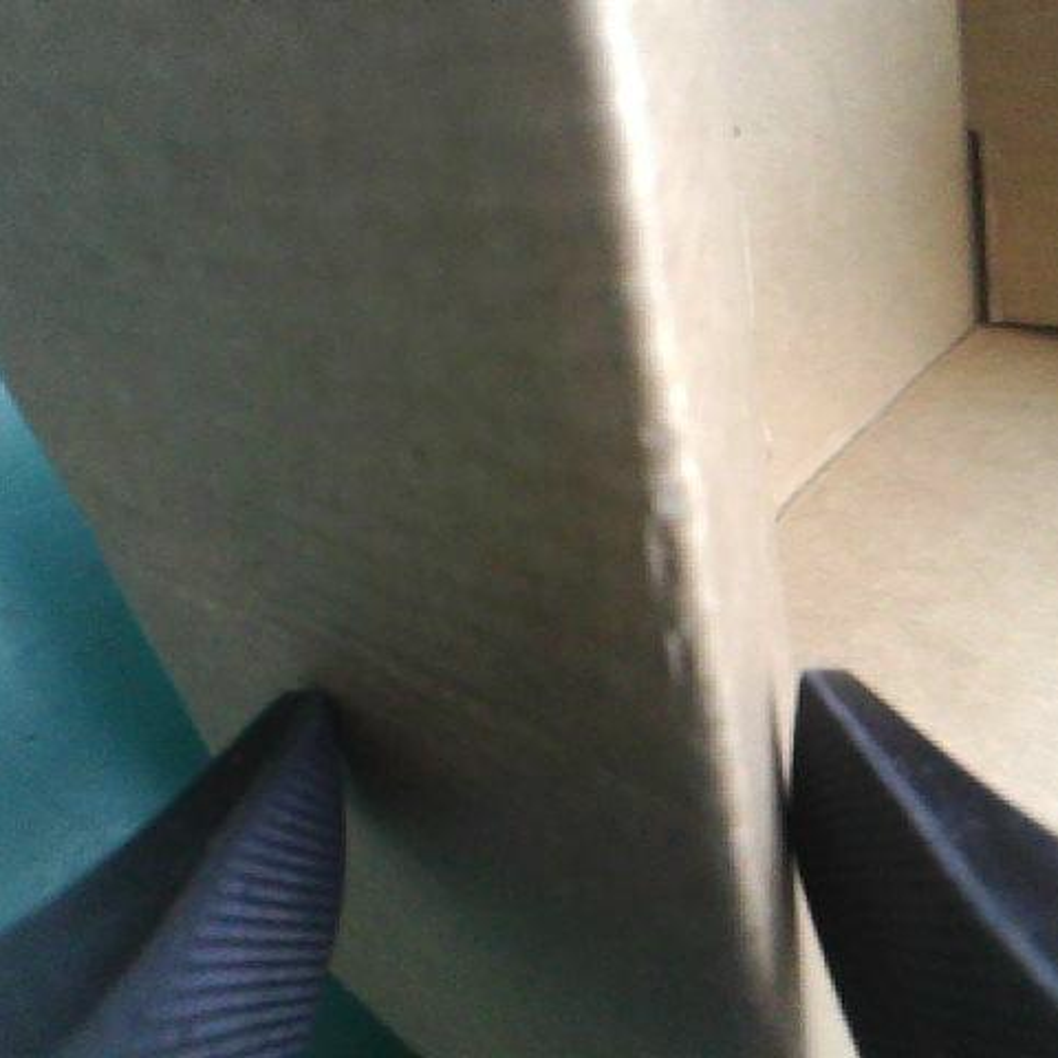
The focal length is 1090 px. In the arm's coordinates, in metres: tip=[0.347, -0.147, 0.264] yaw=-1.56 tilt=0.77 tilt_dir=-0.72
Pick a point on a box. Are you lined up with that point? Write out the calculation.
Box: pixel (411, 331)
Going straight down, the gripper lands at: (567, 760)
Error right in the image ~ -0.036 m
Error up in the image ~ 0.033 m
Image right, in the arm's axes = (cos(yaw), sin(yaw)) = (cos(-1.56), sin(-1.56)) = (0.011, -1.000)
Image up, in the arm's axes = (-sin(yaw), cos(yaw)) = (1.000, 0.011)
Move = error right * image right + error up * image up = -0.036 * (0.011, -1.000) + 0.033 * (1.000, 0.011) = (0.033, 0.036) m
New position = tip + move = (0.347, -0.147) + (0.033, 0.036) = (0.380, -0.111) m
Distance to move = sqrt(0.033**2 + 0.036**2) = 0.049 m
Lined up (within 0.02 m)? 0.049 >= 0.02, so no
